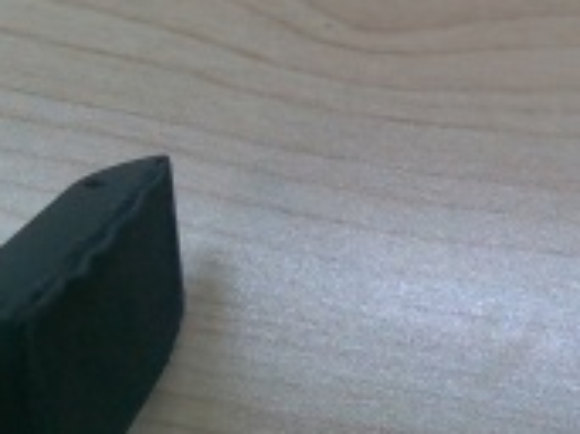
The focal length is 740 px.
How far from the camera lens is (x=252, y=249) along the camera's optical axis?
0.11 meters

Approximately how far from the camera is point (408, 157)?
0.371 ft

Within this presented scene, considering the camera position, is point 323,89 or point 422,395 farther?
point 323,89

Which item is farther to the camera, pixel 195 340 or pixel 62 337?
pixel 195 340

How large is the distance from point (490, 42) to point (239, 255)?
0.178 ft

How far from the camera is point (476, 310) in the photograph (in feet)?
0.34

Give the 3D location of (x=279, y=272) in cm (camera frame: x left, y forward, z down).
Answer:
(0.1, 10.9, 0.8)

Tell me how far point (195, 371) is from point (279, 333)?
0.040 feet

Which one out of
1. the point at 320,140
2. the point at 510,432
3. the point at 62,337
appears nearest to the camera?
the point at 62,337

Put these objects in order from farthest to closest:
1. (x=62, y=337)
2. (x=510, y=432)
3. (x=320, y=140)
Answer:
(x=320, y=140) → (x=510, y=432) → (x=62, y=337)

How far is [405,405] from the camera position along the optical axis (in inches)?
3.89

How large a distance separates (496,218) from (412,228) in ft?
0.04

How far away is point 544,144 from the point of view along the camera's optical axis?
0.364 ft

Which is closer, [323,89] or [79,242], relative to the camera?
[79,242]

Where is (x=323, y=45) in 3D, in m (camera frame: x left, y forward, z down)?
(-0.006, 0.124, -0.029)

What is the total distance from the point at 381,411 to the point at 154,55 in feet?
0.23

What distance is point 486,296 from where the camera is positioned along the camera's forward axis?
103 millimetres

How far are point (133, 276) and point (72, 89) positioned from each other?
0.06 m

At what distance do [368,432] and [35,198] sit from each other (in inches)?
2.41

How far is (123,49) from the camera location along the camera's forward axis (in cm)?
12.9

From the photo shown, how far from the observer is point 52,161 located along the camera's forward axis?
12.1 cm

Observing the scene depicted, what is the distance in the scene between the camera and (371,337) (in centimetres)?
10.3

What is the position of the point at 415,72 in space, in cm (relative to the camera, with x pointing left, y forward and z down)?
(-2.1, 11.9, -2.4)
